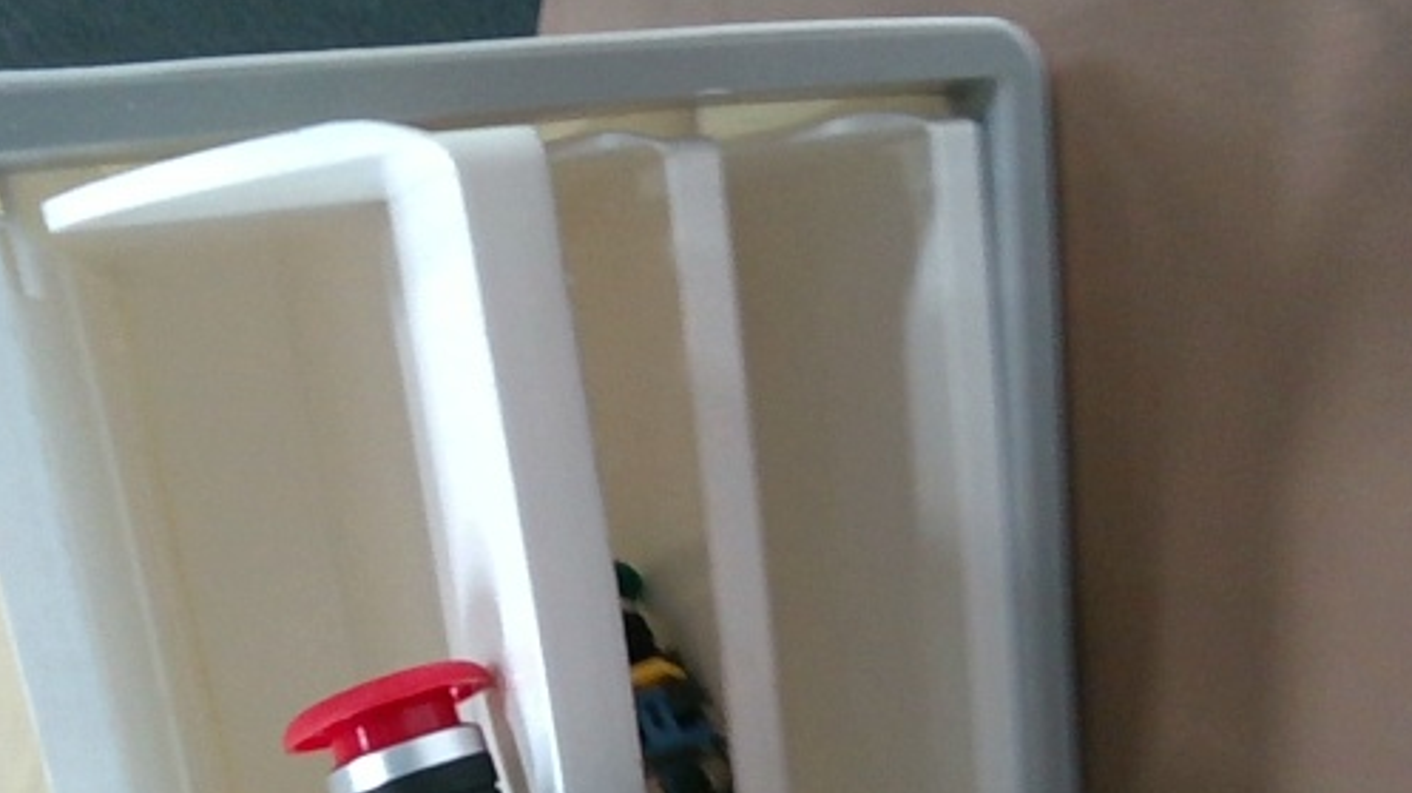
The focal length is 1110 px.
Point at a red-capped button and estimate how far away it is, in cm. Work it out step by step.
Position in the image: (396, 709)
Endpoints: (285, 747), (490, 677)
Size in pixels = √((490 − 285)² + (747 − 677)²) = 217 px
True size ≈ 3.4 cm
Distance from the camera = focal length × true size / size in pixels = 1110 × 3.4 / 217 = 17.4 cm
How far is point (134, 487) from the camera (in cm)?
21.6
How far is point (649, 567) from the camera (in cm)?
29.0
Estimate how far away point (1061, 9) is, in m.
0.245
